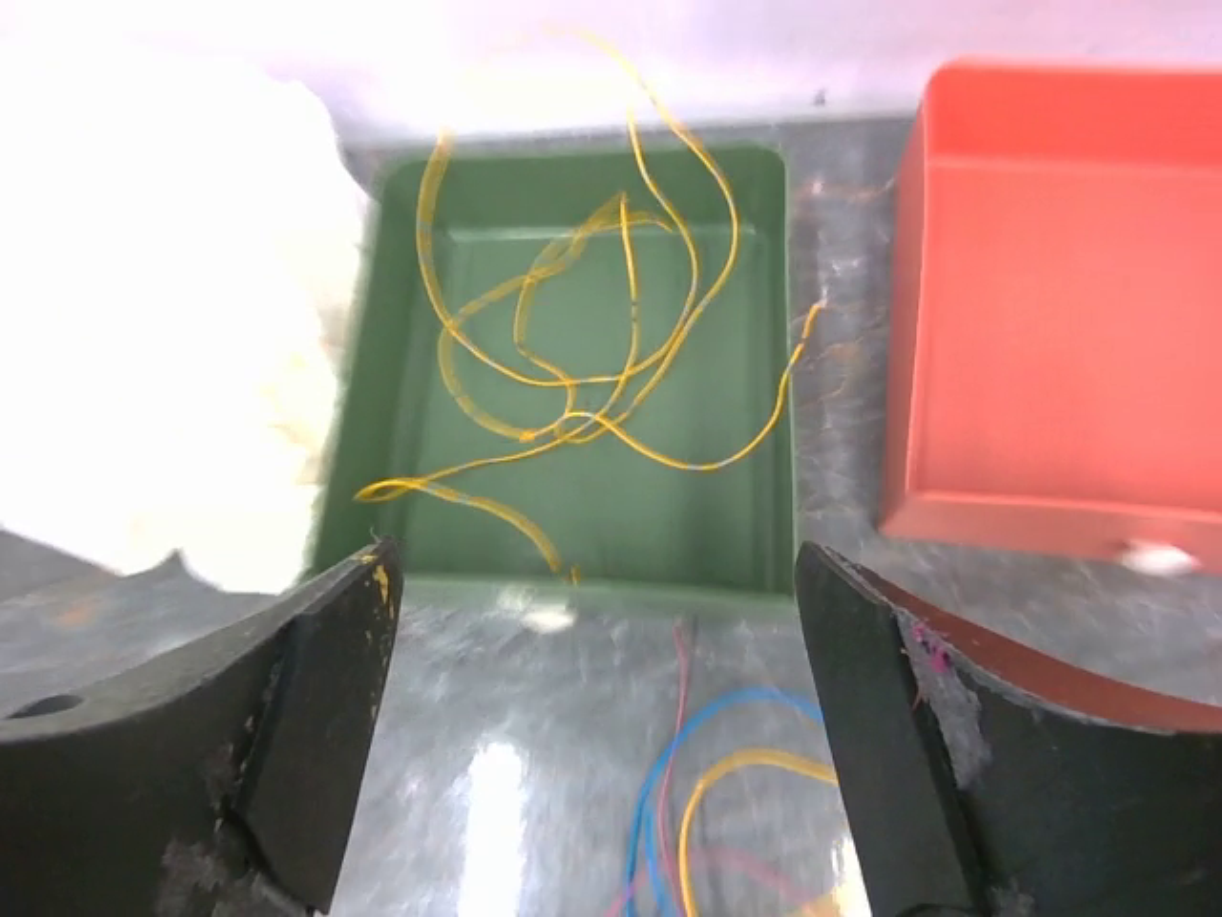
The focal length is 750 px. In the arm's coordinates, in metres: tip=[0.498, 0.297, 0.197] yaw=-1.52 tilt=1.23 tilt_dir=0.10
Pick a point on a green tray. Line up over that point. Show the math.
Green tray: pixel (634, 520)
Going straight down, the gripper lands at: (661, 657)
Offset right in the picture ≈ -0.009 m
Offset up in the picture ≈ 0.059 m
Picture right, in the arm's axes = (cos(yaw), sin(yaw)) = (cos(-1.52), sin(-1.52)) = (0.051, -0.999)
Picture up, in the arm's axes = (-sin(yaw), cos(yaw)) = (0.999, 0.051)
Move = offset right × picture right + offset up × picture up = -0.009 × (0.051, -0.999) + 0.059 × (0.999, 0.051) = (0.058, 0.012) m
Goal = tip + move = (0.498, 0.297) + (0.058, 0.012) = (0.556, 0.309) m
Length of the move = √(0.058² + 0.012²) = 0.059 m
Lined up already (within 0.02 m)? 0.059 ≥ 0.02, so no
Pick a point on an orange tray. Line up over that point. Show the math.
Orange tray: pixel (1054, 386)
Going straight down, the gripper lands at: (661, 657)
Offset right in the picture ≈ 0.178 m
Offset up in the picture ≈ 0.110 m
Picture right, in the arm's axes = (cos(yaw), sin(yaw)) = (cos(-1.52), sin(-1.52)) = (0.051, -0.999)
Picture up, in the arm's axes = (-sin(yaw), cos(yaw)) = (0.999, 0.051)
Move = offset right × picture right + offset up × picture up = 0.178 × (0.051, -0.999) + 0.110 × (0.999, 0.051) = (0.119, -0.172) m
Goal = tip + move = (0.498, 0.297) + (0.119, -0.172) = (0.617, 0.125) m
Length of the move = √(0.119² + (-0.172)²) = 0.209 m
Lined up already (within 0.02 m)? 0.209 ≥ 0.02, so no
